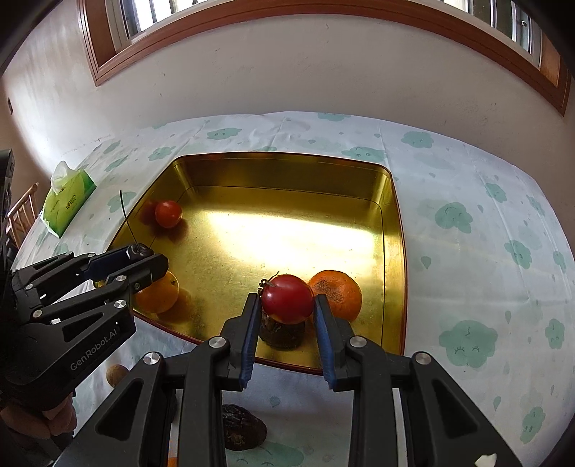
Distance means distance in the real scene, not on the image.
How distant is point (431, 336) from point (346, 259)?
100 millimetres

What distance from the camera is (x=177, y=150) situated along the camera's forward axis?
0.334 metres

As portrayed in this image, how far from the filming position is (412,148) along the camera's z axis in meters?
0.286

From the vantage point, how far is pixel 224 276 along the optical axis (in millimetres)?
186

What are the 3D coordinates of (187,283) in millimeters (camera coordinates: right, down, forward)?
(-91, 36, 184)

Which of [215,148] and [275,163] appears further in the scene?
[215,148]

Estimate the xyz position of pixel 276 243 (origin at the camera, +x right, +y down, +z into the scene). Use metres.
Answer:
(-0.010, 0.000, 0.202)

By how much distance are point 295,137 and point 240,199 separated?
153mm

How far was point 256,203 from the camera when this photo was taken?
0.765ft

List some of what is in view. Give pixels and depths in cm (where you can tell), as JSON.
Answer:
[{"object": "dark wrinkled fruit", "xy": [241, 431], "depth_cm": 9.3}, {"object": "brown wrinkled fruit", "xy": [282, 334], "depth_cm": 15.3}, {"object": "small brown round fruit", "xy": [117, 375]}, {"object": "gold tin tray", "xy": [288, 169], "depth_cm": 21.7}, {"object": "orange", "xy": [158, 295], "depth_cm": 14.7}, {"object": "red tomato", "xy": [288, 304], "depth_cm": 10.7}]

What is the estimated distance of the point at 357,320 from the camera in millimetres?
155

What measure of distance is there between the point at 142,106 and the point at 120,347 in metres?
0.750

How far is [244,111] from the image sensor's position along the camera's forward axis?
1.649ft

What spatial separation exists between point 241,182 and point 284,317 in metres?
0.180

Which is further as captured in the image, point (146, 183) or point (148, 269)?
point (146, 183)

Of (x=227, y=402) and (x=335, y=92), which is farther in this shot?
(x=335, y=92)

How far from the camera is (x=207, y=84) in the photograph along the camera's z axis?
17.75 inches

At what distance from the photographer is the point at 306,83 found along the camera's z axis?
1.352 ft
